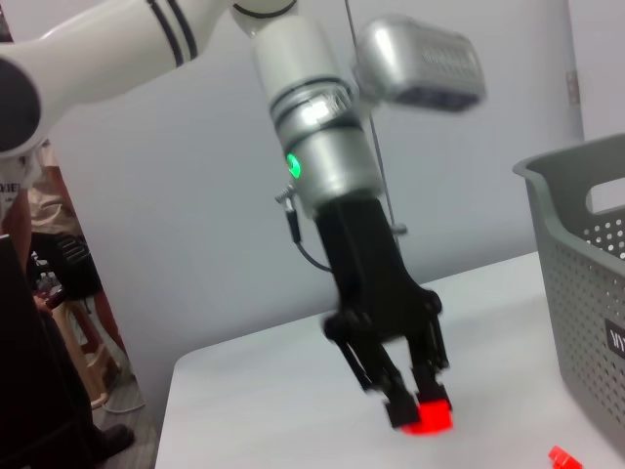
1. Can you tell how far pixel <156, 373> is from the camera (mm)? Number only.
806
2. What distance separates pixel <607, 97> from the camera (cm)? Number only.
71.4
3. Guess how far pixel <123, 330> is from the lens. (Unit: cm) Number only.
79.0
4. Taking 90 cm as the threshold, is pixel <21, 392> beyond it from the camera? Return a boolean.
false
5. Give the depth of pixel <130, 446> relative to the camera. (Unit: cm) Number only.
186.7
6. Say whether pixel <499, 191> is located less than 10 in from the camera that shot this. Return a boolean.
false
